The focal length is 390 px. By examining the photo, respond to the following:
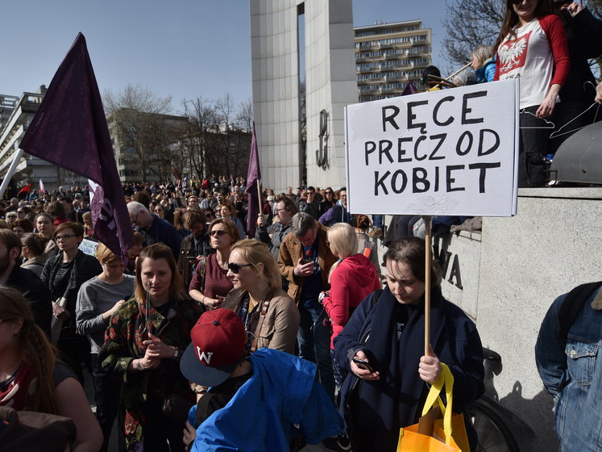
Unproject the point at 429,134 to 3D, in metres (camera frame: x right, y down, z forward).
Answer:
(0.66, -0.47, 2.00)

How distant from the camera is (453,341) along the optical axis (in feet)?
6.86

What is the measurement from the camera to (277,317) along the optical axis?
2.73m

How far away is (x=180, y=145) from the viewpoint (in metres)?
46.5

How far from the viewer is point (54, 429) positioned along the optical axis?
140cm

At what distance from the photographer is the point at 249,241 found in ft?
10.2

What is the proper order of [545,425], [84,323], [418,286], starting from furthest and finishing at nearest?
[84,323] > [545,425] > [418,286]

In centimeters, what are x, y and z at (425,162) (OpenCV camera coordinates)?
(64, -33, 202)

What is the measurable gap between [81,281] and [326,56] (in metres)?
18.7

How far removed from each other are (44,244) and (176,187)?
67.6 ft

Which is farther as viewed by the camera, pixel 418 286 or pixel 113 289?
pixel 113 289

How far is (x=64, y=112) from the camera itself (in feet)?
9.63

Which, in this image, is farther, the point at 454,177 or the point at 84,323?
the point at 84,323

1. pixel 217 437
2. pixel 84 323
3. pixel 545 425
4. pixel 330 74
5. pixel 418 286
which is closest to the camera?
pixel 217 437

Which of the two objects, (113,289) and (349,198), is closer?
(349,198)

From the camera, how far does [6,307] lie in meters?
1.99

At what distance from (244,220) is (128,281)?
905cm

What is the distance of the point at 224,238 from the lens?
4225 mm

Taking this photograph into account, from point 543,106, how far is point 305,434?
11.0ft

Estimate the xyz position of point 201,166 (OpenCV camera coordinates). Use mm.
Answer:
(-11957, -7139, 46513)

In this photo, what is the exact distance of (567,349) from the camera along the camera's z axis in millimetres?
1817

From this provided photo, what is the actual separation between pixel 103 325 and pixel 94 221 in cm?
90

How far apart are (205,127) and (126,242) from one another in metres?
44.9
